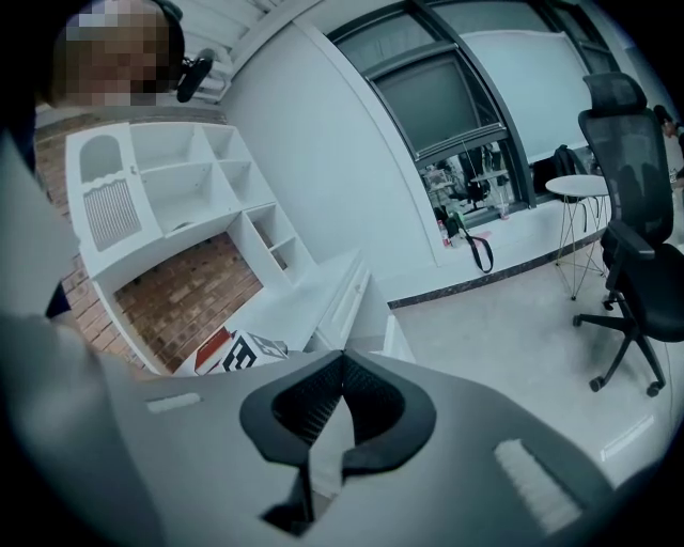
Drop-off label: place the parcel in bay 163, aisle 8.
(1) the depth at the point at column 215, row 347? Round it.
Solution: 43 centimeters
(2) Find the distance between point column 340, row 213 and the camera. Round it.
Solution: 115 centimeters
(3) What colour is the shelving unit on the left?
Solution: White
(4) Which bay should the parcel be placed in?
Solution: Bay 163
(5) Taking depth into account, what's the distance between point column 395, row 295 and the point at column 215, row 347? Round it.
Solution: 128 centimeters
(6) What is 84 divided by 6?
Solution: 14
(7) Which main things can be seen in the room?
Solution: A shelving unit with a desk, an office chair, a small round table, a window and a box with black markings are in view.
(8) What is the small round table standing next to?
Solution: An office chair
